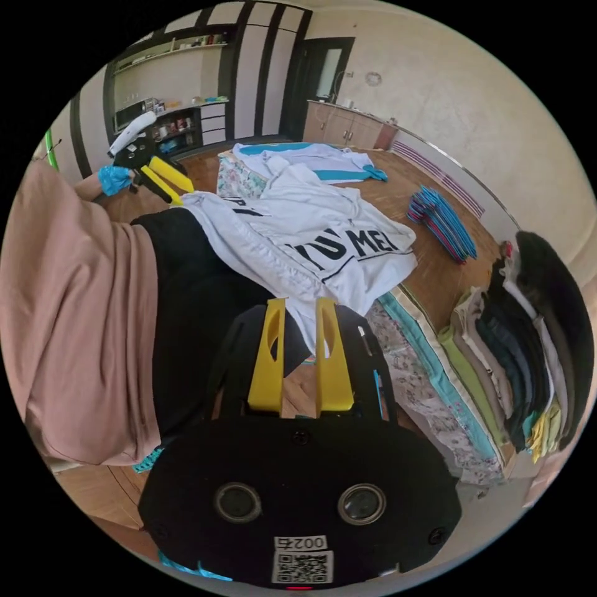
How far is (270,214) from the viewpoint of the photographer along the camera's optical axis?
20.43 inches

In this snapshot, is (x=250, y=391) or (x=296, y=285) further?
(x=296, y=285)

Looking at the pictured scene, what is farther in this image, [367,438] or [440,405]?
[440,405]

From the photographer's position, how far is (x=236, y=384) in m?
0.065

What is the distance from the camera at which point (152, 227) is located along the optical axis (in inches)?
11.30

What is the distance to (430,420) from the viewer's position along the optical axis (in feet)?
2.017

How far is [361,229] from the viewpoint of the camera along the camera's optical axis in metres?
0.586

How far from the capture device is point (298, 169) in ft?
2.109

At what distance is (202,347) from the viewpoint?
221 mm

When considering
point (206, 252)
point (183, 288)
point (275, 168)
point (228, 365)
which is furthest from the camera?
point (275, 168)

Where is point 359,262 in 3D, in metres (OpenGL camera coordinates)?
(0.175, 0.114, -0.487)

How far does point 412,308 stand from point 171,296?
2.042 ft

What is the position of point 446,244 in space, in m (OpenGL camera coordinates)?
(0.783, 0.300, -0.706)

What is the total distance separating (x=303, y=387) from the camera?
99.0cm

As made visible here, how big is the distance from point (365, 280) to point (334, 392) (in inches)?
17.28

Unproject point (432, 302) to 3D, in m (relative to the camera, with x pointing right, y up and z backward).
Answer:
(0.475, -0.006, -0.521)

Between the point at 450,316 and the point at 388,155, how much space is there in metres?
2.313

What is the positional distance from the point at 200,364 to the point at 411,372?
71.2 centimetres

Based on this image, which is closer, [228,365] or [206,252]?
[228,365]

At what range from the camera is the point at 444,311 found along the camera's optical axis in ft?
1.700

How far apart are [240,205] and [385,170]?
1435 mm

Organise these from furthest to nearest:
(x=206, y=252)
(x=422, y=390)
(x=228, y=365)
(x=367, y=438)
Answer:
(x=422, y=390)
(x=206, y=252)
(x=228, y=365)
(x=367, y=438)

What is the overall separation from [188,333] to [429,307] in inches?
26.57
